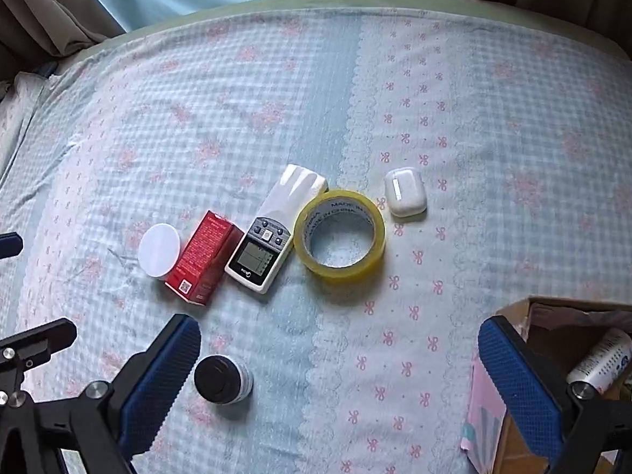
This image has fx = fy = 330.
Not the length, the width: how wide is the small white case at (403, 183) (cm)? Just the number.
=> 4.7
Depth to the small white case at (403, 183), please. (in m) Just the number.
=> 0.372
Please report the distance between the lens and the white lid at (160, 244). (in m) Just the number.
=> 0.367
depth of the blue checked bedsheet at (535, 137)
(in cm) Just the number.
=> 38.4
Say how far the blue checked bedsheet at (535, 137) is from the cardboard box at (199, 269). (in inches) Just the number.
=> 18.1
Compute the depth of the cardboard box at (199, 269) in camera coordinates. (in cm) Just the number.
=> 35.0
